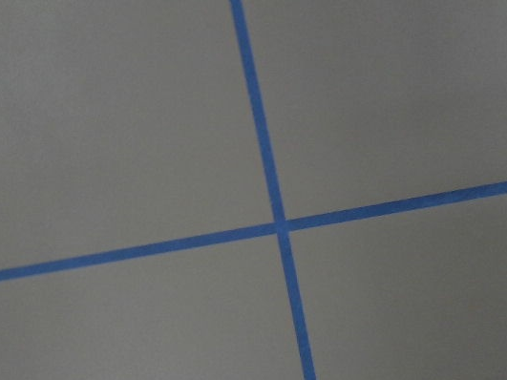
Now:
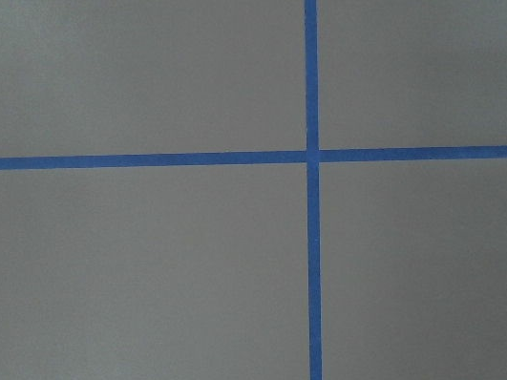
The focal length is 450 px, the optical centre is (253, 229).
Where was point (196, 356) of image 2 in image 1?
out of view
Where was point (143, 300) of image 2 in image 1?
[153, 352]
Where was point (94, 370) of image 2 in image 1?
out of view
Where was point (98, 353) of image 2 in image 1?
out of view
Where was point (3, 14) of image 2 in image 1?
out of view
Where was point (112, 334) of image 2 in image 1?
out of view
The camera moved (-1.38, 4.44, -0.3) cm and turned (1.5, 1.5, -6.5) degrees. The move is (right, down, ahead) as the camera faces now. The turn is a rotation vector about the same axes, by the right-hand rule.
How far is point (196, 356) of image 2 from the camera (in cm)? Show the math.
In image 1: out of view, so can't triangulate
Depth ~ 38.5 cm
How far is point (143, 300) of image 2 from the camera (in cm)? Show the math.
In image 1: (153, 352)
Lens distortion: small
With the camera's turn undone = (153, 352) rotated by (-1.5, -1.5, 6.5) degrees = (126, 353)
Disparity in y = 353 - 300 = 53 px
Pixels from centre = 353 - 229 = 124 px
Depth = (focal length * move down - pixels from centre * move ahead) / disparity = (450 * 4.44 - 124 * (-0.3)) / 53 = (1998 - (-37.2)) / 53 = 2035.2 / 53 = 38.4 cm
